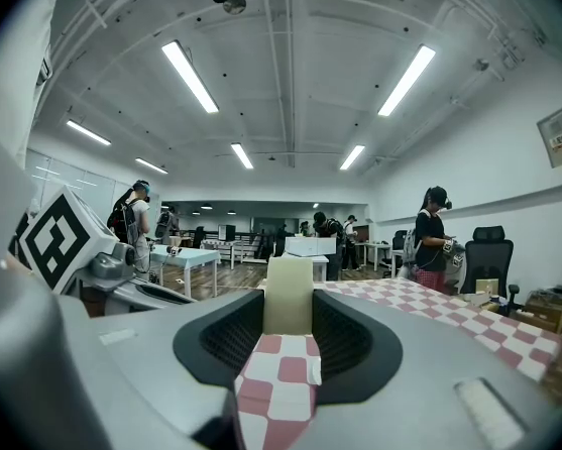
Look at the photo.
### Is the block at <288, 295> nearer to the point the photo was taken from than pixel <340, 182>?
Yes.

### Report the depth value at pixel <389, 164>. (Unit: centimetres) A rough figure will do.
348 centimetres.

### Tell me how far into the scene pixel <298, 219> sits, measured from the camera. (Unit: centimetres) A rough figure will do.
533 centimetres.

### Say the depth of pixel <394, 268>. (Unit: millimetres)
2393 millimetres.

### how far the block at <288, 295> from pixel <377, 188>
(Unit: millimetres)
5231 millimetres.

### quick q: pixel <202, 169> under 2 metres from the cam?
No.

